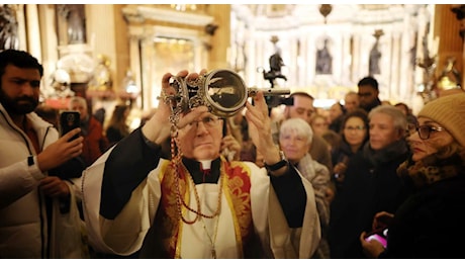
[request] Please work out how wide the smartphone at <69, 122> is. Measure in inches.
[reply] 3 in, roughly.
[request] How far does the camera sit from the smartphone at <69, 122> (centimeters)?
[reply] I'd say 187 cm.
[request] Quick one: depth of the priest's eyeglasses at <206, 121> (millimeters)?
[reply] 1809 mm or so.
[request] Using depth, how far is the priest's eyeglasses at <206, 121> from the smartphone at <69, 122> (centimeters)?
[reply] My estimate is 58 cm.
